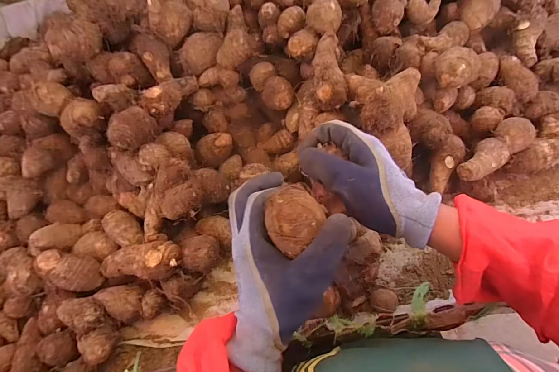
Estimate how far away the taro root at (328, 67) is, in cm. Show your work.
Opposite edges: (324, 33), (332, 110)
Actual size ≈ 10.4 cm
Apparent size = √((332 − 324)² + (110 − 33)²) = 77 px
Focal length ≈ 330 px
Depth = focal length × actual size ÷ apparent size = 330 × 10.4 ÷ 77 = 44.6 cm
